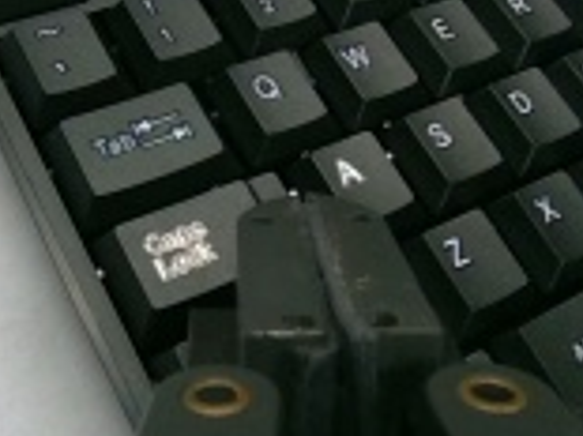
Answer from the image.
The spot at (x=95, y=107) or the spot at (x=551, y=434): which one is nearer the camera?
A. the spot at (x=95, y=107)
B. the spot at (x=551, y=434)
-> B
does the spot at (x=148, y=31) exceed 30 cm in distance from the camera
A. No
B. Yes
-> A
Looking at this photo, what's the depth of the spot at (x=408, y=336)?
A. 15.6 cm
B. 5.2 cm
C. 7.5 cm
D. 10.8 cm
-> C
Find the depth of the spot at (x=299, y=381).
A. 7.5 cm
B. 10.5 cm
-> A
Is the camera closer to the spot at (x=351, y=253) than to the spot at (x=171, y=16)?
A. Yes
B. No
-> A
